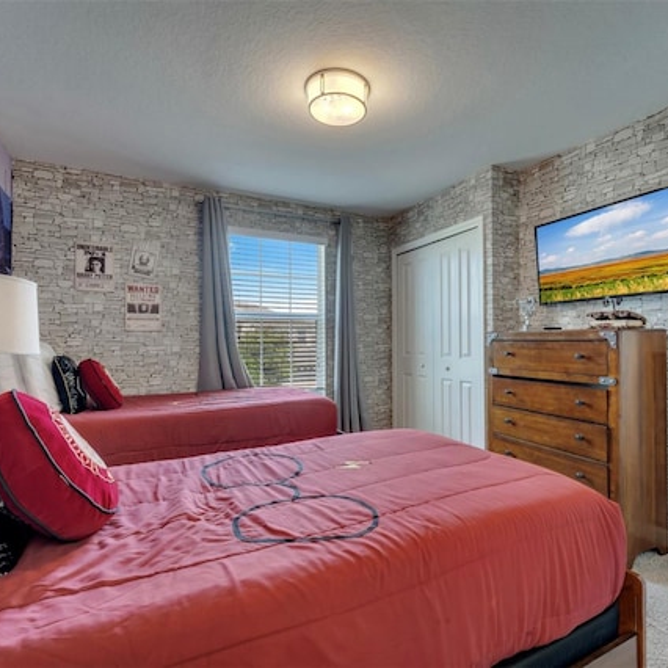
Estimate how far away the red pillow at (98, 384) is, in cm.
271.5
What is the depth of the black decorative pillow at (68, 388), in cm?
260.2
